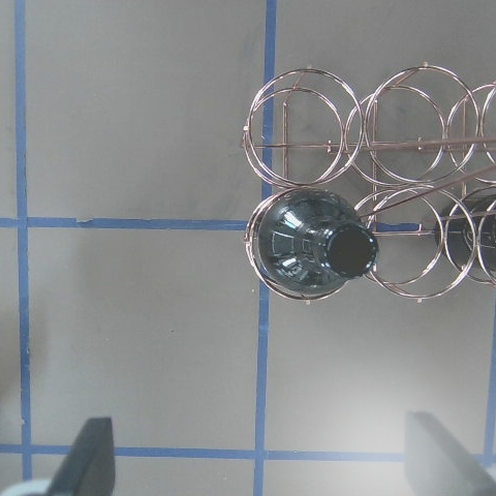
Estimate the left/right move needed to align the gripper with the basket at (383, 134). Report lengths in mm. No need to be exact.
148 mm right.
